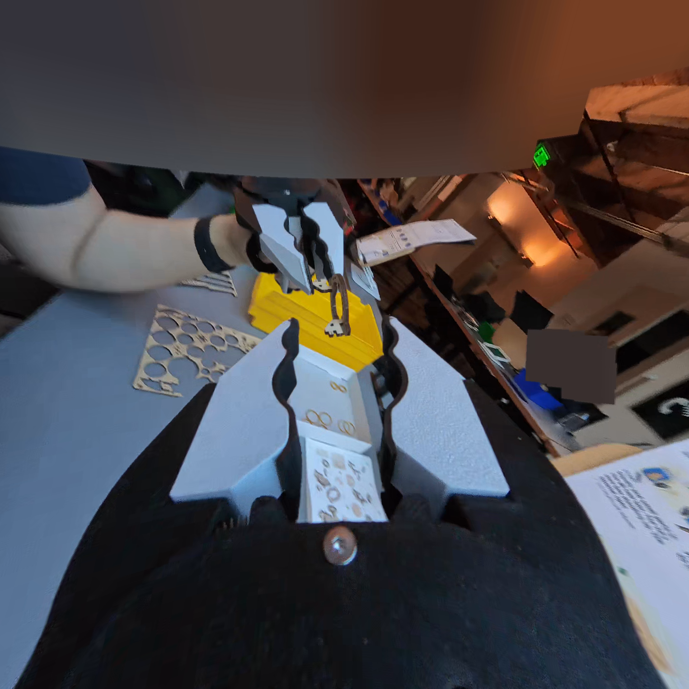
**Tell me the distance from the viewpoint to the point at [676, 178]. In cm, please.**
Depth: 361.8 cm.

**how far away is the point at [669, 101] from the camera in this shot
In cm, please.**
Depth: 282.4 cm.

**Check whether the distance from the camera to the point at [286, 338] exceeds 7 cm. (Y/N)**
Y

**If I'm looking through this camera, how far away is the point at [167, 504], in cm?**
The camera is 6.0 cm from the point at [167, 504].

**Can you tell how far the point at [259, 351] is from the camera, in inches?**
It's 4.2 in away.

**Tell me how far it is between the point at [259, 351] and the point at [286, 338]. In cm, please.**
I'd say 1.3 cm.

